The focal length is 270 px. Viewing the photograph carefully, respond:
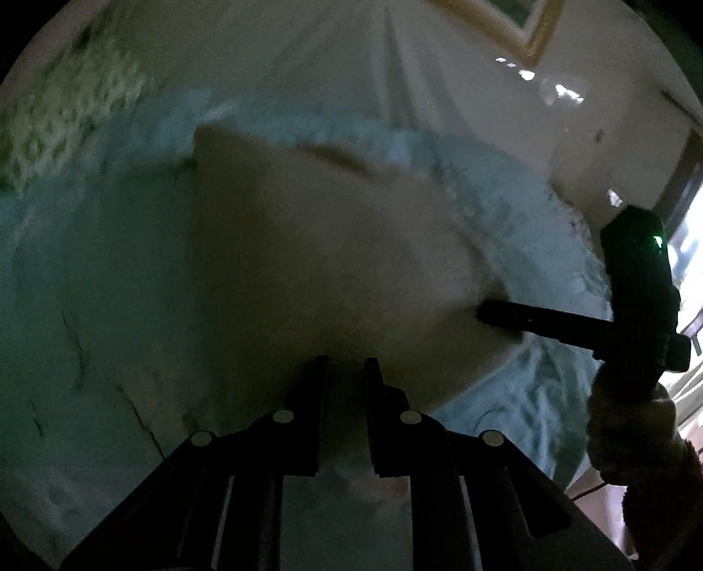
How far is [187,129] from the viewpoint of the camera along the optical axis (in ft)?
0.896

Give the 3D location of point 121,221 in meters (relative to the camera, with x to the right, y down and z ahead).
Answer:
(-0.198, -0.064, 0.169)

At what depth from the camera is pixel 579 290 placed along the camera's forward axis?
377mm

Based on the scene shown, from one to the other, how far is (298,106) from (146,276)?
40.4cm

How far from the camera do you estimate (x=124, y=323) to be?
0.130 m

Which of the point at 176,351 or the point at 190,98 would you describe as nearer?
the point at 176,351

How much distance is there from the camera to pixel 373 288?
0.165 metres

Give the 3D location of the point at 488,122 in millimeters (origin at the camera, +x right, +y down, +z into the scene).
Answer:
(384, -469, 558)

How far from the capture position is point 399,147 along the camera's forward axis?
0.448 meters

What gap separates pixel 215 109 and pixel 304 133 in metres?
0.155

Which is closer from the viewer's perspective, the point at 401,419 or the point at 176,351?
the point at 401,419

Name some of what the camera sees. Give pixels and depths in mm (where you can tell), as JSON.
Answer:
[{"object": "pale headboard sheet", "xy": [351, 66], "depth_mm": 395}, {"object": "blue floral bedspread", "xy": [88, 307]}, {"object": "beige cloth", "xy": [307, 245], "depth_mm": 162}]

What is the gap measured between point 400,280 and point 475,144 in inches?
26.37

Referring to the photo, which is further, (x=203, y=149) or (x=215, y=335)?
(x=203, y=149)

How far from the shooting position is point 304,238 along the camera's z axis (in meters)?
0.163

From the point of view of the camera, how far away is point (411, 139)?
496mm

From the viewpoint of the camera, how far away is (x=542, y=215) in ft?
1.800

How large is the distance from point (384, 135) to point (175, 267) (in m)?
0.439
